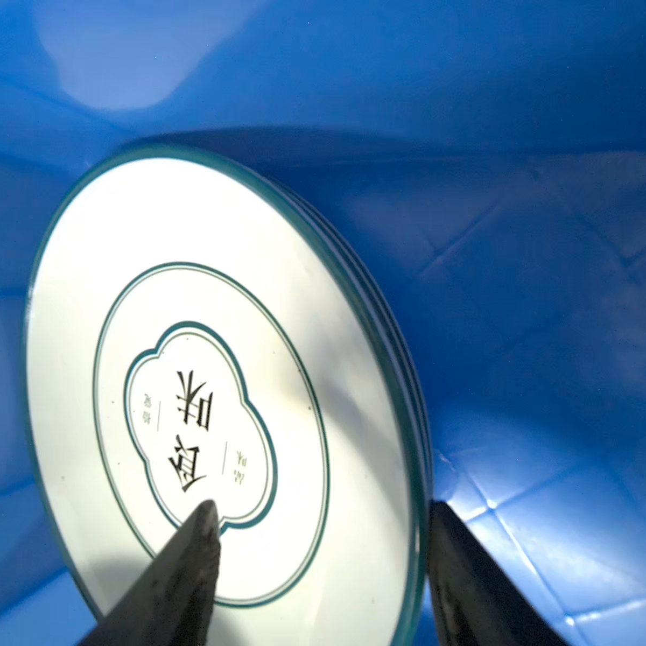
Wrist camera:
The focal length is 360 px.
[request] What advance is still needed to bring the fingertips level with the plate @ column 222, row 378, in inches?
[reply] roughly 2.1 in
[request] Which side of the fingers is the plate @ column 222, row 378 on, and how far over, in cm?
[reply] 3.7 cm to the left
